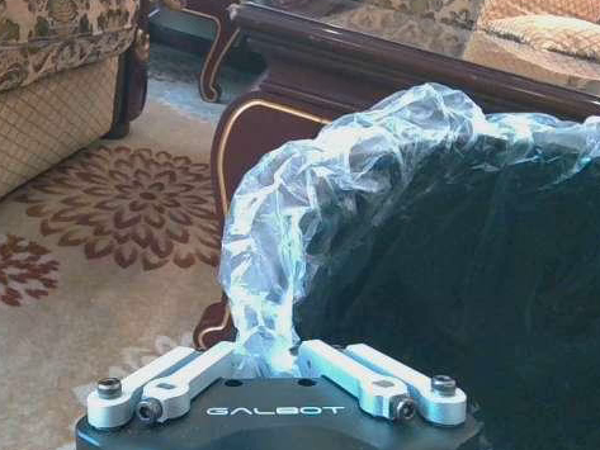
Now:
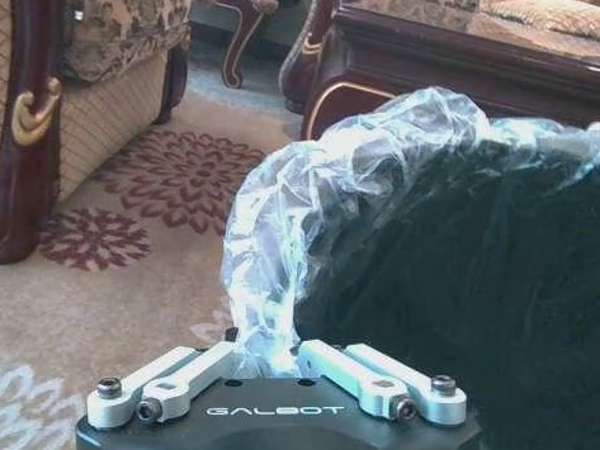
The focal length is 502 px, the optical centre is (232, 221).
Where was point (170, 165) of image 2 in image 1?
[112, 185]
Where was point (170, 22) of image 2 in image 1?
[102, 26]
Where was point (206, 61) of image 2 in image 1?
[188, 73]
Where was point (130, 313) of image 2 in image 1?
[2, 368]
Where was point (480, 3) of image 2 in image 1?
[478, 20]
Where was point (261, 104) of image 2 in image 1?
hidden
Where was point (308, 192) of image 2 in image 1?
moved
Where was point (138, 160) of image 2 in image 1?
[77, 178]
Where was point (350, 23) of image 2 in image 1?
[256, 27]
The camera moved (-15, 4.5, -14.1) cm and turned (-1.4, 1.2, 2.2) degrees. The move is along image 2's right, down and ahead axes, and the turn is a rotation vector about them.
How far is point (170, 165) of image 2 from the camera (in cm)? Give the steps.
Match in image 1: (112, 185)
Lens distortion: small
Corrected for the turn = (112, 185) rotated by (1.4, -1.2, -2.2) degrees = (99, 177)
Shift in x = 99 − 170 = -71 px
Pixels from centre = 99 − 232 = -133 px
Depth = (focal length × move right − pixels from centre × move ahead) / shift = (502 × (-15) − (-133) × (-14.1)) / (-71) = (-7530 − 1875.3) / (-71) = -9405.3 / (-71) = 132.5 cm
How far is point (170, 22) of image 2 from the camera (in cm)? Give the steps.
Match in image 1: (102, 26)
Lens distortion: small
Corrected for the turn = (102, 26) rotated by (1.4, -1.2, -2.2) degrees = (82, 16)
Shift in x = 82 − 170 = -88 px
Pixels from centre = 82 − 232 = -150 px
Depth = (focal length × move right − pixels from centre × move ahead) / shift = (502 × (-15) − (-150) × (-14.1)) / (-88) = (-7530 − 2115) / (-88) = -9645 / (-88) = 109.6 cm
